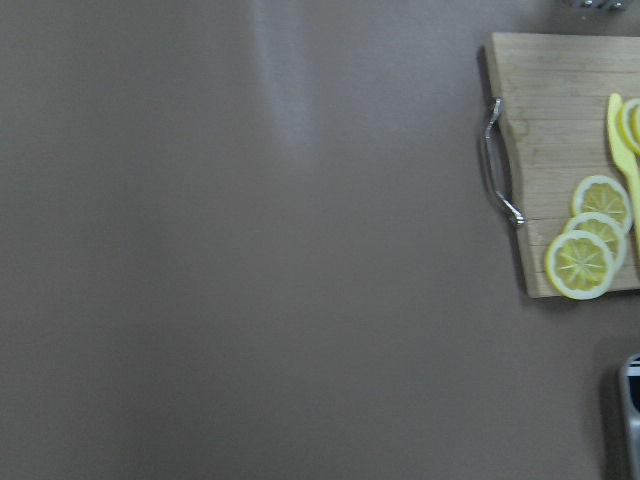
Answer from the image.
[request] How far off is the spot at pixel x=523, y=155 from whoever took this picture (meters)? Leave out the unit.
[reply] 0.400
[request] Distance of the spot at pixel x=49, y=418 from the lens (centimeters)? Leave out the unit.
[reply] 32.3
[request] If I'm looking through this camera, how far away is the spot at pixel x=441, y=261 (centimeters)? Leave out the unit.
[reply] 38.9
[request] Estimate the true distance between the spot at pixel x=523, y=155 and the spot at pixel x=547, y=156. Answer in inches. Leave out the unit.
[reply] 0.9
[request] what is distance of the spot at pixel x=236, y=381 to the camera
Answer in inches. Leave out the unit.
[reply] 13.7
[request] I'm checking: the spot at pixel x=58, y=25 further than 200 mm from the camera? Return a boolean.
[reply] True
